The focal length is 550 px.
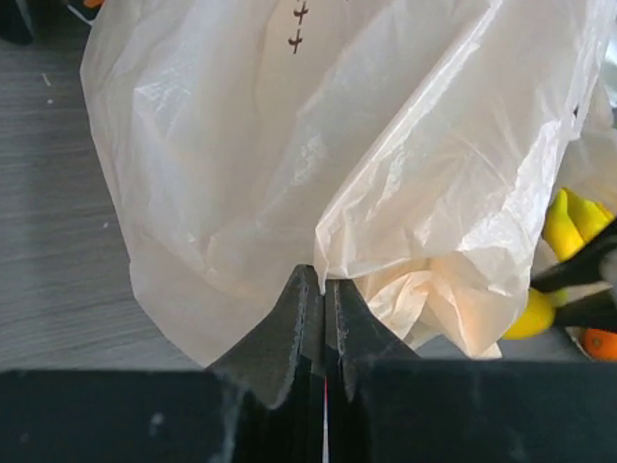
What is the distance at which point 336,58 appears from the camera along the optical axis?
16.6 centimetres

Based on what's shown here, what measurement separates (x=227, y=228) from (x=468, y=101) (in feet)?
0.271

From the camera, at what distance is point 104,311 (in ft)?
1.271

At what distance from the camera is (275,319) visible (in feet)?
0.345

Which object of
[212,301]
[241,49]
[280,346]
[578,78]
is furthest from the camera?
[241,49]

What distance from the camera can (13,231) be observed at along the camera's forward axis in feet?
1.233

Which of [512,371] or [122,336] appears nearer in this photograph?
[512,371]

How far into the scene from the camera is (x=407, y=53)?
0.158 meters

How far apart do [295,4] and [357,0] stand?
0.035m

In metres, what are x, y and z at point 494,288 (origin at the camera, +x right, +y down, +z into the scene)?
(0.050, 0.015, 0.145)

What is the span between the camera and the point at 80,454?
32 millimetres

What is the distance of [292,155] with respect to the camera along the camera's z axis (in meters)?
0.162

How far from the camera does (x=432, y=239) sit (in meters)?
0.140

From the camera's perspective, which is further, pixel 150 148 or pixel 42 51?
pixel 42 51

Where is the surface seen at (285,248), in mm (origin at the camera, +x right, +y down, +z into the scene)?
(-6, 5, 158)

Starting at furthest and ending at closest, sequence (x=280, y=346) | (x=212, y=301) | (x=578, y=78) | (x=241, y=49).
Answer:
(x=241, y=49) > (x=212, y=301) > (x=578, y=78) > (x=280, y=346)

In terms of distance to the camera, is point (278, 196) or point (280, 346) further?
point (278, 196)

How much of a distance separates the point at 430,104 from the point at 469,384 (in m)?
0.127

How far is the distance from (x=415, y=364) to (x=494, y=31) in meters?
0.143

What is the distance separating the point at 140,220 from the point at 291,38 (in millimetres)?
85

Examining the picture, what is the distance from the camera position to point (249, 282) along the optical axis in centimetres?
16.9

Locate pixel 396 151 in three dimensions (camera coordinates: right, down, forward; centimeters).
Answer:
(2.4, -2.2, 14.8)

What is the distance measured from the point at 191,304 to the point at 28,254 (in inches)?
9.53
